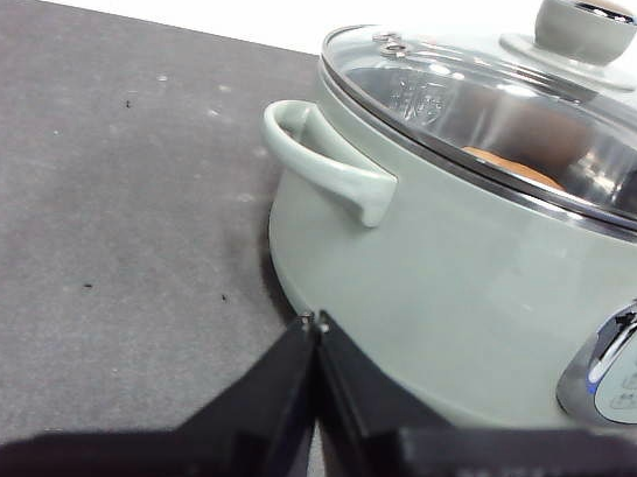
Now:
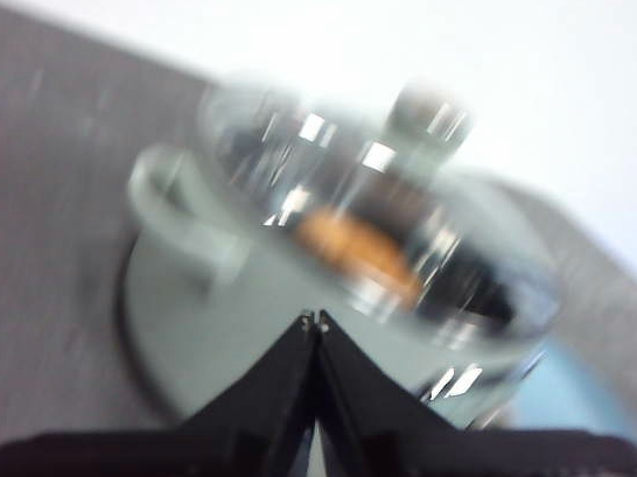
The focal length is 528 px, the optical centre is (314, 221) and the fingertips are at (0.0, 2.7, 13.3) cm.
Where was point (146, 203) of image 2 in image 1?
[279, 144]
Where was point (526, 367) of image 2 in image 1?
out of view
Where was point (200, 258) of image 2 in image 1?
[346, 193]
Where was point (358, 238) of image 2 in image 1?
[514, 166]
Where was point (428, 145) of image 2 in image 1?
[584, 57]
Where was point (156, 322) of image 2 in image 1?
[306, 266]
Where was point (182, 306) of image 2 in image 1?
[333, 243]
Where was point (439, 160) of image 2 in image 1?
[600, 72]
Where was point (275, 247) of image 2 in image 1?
[429, 175]
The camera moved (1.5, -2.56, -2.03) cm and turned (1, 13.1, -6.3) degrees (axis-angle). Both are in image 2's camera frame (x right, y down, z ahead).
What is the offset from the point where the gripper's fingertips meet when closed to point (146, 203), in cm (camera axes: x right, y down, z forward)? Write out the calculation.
Same point in image 1: (279, 144)
Lens distortion: small
Without the rotation = (279, 144) rotated by (-1, -13.1, 6.3) degrees = (163, 140)
Parallax in y = 140 − 203 = -63 px
Pixels from centre = 140 − 221 = -81 px
Depth = (focal length × move down − pixels from centre × move ahead) / parallax = (528 × (-2.56) − (-81) × (-2.03)) / (-63) = (-1351.68 − 164.43) / (-63) = -1516.11 / (-63) = 24.1 cm
Right of the camera = (x − centre x) × depth / focal length = (146 − 314) × 24.1 / 528 = -7.7 cm
Down from the camera = (y − centre y) × depth / focal length = (203 − 221) × 24.1 / 528 = -0.8 cm
From the fingertips = (right, down, depth) − fingertips = (-7.7, -0.8, 24.1) − (0.0, 2.7, 13.3) = (-7.7, -3.5, 10.8) cm
Between the fingers? no
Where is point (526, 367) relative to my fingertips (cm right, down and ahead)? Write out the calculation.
Same point in image 1: out of view, so can't triangulate
Estimated depth ≈ 30.0 cm
Right of the camera = (x − centre x) × depth / focal length = (526 − 314) × 30.0 / 528 = 12.0 cm
Down from the camera = (y − centre y) × depth / focal length = (367 − 221) × 30.0 / 528 = 8.3 cm
From the fingertips = (right, down, depth) − fingertips = (12.0, 8.3, 30.0) − (0.0, 2.7, 13.3) = (12.0, 5.6, 16.7) cm
Between the fingers? no
